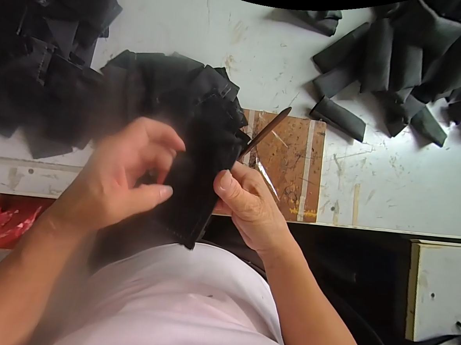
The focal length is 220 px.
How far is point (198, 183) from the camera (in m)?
0.20
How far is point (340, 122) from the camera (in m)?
0.38
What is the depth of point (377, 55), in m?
0.35
